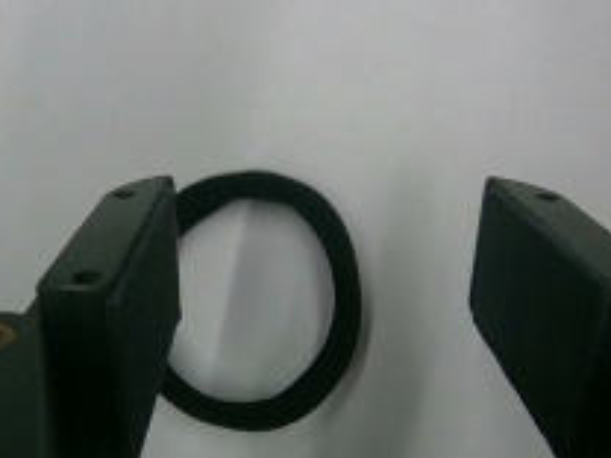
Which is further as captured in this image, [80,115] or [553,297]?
[80,115]

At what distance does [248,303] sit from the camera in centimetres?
12.3

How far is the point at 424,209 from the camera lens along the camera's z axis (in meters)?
0.13

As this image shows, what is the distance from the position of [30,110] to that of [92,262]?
63 mm

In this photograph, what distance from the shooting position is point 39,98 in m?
0.13

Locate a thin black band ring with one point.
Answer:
(259, 297)

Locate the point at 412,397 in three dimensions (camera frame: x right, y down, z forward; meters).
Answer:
(0.020, 0.032, 0.122)

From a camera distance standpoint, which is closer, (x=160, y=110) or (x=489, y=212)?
(x=489, y=212)

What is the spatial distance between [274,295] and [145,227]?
0.04m

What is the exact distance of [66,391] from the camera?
73mm

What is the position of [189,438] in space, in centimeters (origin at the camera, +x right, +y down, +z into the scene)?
(-2.2, 4.0, 12.1)

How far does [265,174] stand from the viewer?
12.4 cm

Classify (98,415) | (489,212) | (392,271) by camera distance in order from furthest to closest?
(392,271), (489,212), (98,415)

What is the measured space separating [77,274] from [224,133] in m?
0.06

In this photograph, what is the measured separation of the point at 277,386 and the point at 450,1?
0.08 meters

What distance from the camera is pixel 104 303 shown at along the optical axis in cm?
7.1

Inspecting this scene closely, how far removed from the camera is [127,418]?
7.4 cm

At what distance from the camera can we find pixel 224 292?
0.405 ft
